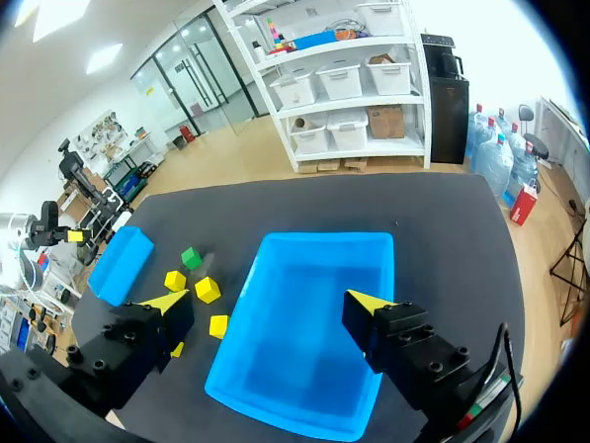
the surface at (424, 145) camera range: 1.23 m
deeper of the surface at (127, 250) and the surface at (403, 161): the surface at (403, 161)
viewer distance to the surface at (207, 161): 2.72 m
